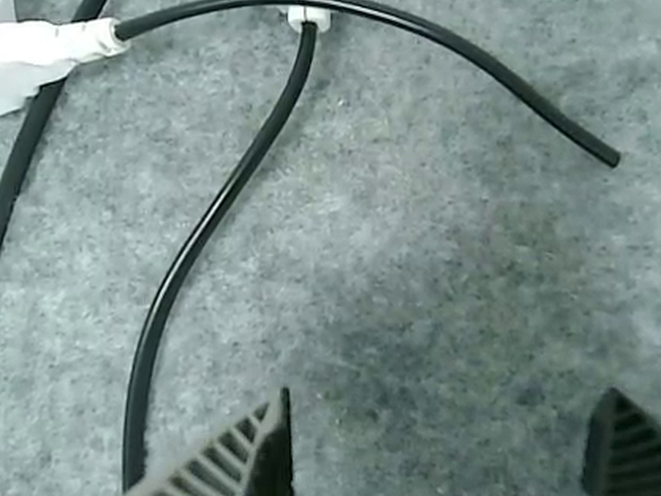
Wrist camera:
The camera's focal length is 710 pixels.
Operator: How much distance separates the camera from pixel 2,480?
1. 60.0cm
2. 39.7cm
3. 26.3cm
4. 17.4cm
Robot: 4
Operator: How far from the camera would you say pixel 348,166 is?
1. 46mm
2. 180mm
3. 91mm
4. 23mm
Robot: 2
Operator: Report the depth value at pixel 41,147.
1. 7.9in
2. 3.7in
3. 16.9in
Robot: 1
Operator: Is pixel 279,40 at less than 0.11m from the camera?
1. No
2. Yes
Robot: 1
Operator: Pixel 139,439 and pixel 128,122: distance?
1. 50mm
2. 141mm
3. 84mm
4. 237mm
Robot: 3
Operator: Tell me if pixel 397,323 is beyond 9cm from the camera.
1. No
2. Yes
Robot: 2
